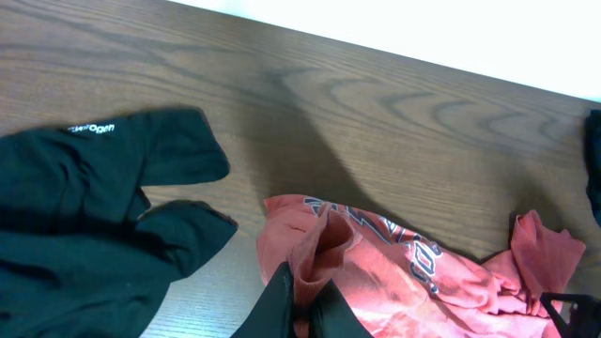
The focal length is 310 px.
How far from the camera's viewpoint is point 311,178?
471 millimetres

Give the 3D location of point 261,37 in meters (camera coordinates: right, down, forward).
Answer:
(-0.069, -0.222, 0.509)

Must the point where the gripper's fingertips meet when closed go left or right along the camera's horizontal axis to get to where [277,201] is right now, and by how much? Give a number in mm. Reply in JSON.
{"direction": "left", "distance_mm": 36}

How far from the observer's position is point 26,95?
0.412 metres

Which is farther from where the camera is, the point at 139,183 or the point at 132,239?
the point at 139,183

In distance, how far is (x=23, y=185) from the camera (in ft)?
1.189

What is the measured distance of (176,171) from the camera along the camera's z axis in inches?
16.35

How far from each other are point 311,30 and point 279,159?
237mm

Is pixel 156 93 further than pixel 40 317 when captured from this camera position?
Yes

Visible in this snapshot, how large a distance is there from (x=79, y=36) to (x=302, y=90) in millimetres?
342

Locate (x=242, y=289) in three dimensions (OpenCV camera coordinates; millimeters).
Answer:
(-82, 164, 414)

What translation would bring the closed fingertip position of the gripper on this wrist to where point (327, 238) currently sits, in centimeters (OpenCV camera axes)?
(0.9, -1.1, 0.6)

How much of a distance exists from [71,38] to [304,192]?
413 millimetres

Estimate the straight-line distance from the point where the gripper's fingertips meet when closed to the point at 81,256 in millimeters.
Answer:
351

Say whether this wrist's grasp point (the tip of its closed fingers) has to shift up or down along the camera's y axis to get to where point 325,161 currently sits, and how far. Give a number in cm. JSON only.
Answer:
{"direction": "up", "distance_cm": 4.5}

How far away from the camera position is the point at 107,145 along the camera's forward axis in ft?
1.286

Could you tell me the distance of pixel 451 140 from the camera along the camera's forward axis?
542 mm

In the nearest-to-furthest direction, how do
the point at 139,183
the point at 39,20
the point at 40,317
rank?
the point at 40,317, the point at 139,183, the point at 39,20

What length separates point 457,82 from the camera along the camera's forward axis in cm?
57.5

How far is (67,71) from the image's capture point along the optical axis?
43.1 centimetres

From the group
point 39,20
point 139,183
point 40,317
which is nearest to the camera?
point 40,317

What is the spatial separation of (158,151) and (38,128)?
0.166 metres

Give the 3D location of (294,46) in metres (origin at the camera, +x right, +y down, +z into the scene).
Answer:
(-0.015, -0.209, 0.519)

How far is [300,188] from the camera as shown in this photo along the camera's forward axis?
46.4 cm

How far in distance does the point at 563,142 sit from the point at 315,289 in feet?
2.421

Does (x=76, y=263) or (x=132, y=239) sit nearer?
(x=76, y=263)

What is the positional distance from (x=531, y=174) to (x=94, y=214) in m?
0.710
